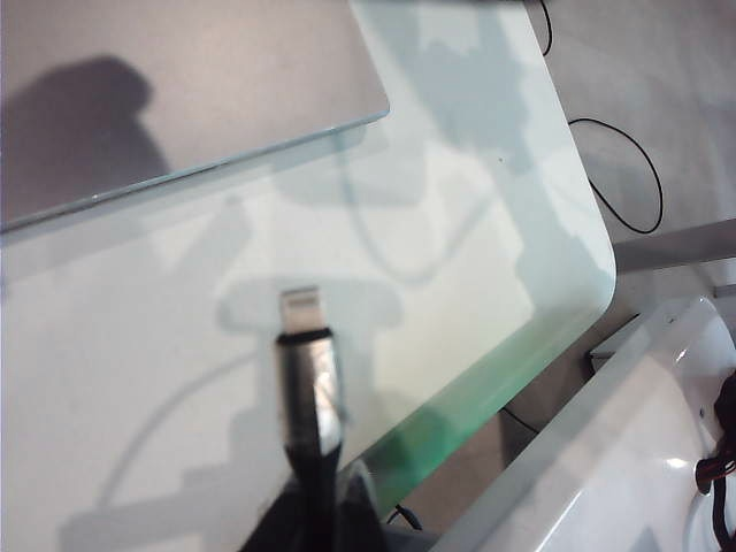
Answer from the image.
Need to know the nearer one: the spot at 230,492 or the spot at 712,359.
Answer: the spot at 230,492
Camera-to-white table at 461,277 range?
Answer: 328 mm
Looking at this photo, what's the depth of the spot at 277,414?
Answer: 242 mm
Depth estimate for the spot at 94,520, please.
Answer: 192 mm
Does the spot at 542,268 or the spot at 441,320 sit farther from the camera?
Answer: the spot at 542,268
the depth at the spot at 704,376?
Answer: 336 mm
